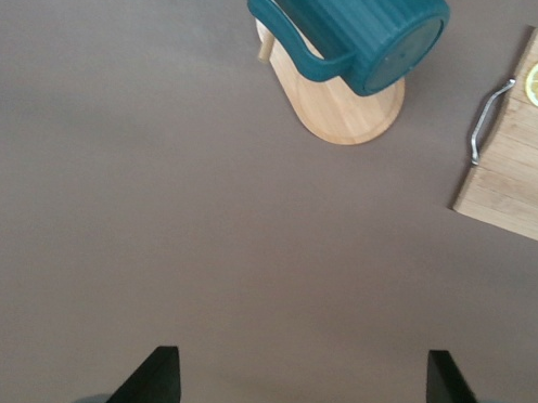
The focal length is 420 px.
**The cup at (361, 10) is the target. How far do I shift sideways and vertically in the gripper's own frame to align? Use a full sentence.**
Aligning the claw with the cup at (361, 10) in gripper coordinates takes 2.7 centimetres to the right and 17.0 centimetres up.

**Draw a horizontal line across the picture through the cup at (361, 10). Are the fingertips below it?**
Yes.

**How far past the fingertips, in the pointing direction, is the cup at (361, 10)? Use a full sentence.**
Ignoring sideways offset, the cup at (361, 10) is ahead of the fingertips along the gripper's axis by 8.6 centimetres.

